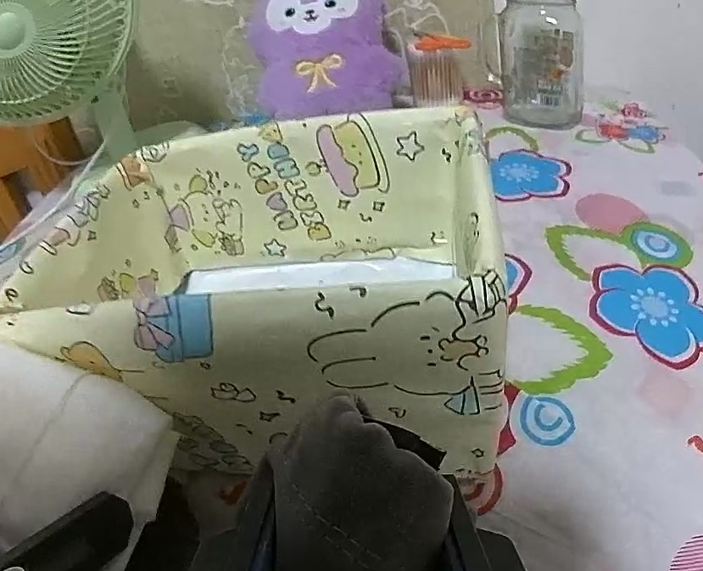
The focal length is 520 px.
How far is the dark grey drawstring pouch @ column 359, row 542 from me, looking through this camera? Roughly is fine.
Around 8 cm

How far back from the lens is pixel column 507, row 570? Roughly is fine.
Around 8 cm

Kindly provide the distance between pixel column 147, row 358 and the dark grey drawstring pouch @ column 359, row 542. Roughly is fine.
Around 10 cm

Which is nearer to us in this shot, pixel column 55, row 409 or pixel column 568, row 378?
Pixel column 55, row 409

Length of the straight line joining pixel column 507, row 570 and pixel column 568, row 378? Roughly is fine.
Around 16 cm

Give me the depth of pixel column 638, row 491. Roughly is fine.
Around 17 cm

